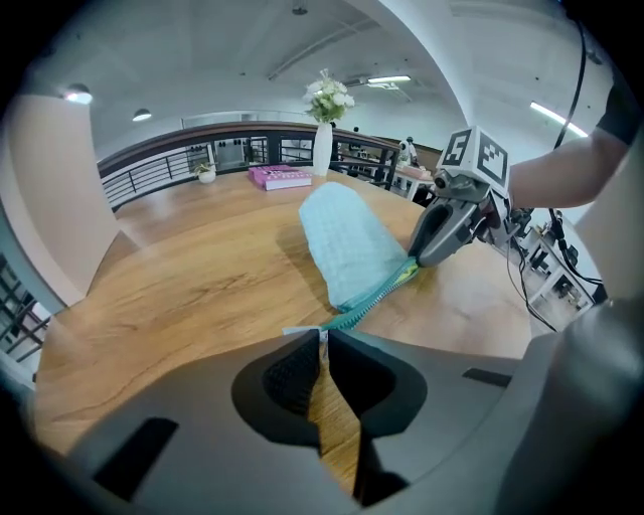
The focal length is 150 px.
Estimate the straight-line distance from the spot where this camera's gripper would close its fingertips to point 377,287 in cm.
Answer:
7.7

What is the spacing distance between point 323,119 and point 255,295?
61.2 cm

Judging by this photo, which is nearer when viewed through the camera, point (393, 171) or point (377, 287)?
point (377, 287)

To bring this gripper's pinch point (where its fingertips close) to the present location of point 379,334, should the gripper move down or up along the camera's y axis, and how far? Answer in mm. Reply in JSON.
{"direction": "down", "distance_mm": 21}

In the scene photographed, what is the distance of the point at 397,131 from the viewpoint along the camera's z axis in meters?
3.64

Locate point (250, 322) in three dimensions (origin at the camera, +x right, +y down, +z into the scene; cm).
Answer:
(-6.8, 6.3, 12.7)

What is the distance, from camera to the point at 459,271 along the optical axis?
0.21 m

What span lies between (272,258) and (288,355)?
14.5cm

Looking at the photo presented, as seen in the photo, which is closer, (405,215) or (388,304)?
(388,304)

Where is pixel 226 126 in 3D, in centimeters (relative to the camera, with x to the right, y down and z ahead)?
(-44.0, -59.6, 50.2)

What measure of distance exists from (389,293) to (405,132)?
5.62 m

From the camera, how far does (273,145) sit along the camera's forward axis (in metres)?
0.70

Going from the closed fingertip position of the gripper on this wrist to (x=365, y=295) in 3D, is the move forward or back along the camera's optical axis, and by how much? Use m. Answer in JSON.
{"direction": "forward", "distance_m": 0.044}

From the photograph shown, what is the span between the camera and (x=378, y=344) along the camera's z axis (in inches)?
2.88

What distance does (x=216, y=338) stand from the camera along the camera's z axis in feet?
0.36

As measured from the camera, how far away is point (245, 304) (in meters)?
0.14

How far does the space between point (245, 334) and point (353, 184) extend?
1.940 feet

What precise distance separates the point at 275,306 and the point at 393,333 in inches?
4.73

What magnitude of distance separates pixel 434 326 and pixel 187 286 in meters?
0.28

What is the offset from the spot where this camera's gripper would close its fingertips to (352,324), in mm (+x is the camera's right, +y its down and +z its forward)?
(20, 10, 21)

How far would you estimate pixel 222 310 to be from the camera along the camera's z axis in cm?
13.1

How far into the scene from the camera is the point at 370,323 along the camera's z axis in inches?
5.43

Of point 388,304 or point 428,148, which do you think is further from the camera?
point 428,148

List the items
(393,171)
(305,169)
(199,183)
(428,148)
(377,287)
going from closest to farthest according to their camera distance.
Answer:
(377,287), (199,183), (305,169), (393,171), (428,148)

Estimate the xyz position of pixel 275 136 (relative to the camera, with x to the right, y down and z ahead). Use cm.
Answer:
(-25.2, -63.4, 66.6)

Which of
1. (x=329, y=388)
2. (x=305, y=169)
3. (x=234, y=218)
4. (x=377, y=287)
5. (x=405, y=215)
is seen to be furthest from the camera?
(x=305, y=169)

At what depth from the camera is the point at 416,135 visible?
336.1 cm
